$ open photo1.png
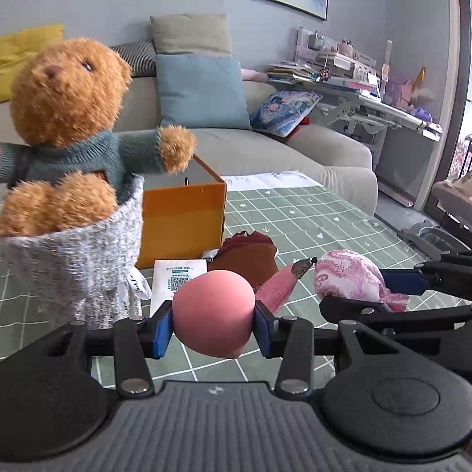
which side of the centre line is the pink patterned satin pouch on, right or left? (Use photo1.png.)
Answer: right
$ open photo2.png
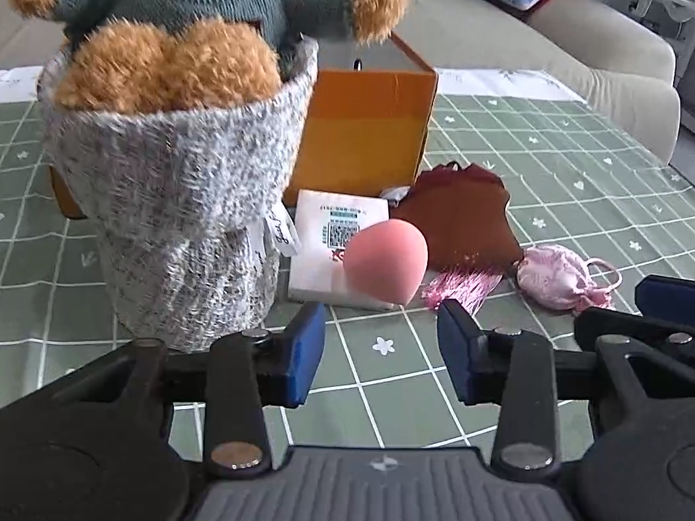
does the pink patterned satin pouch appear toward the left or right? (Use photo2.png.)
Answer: right
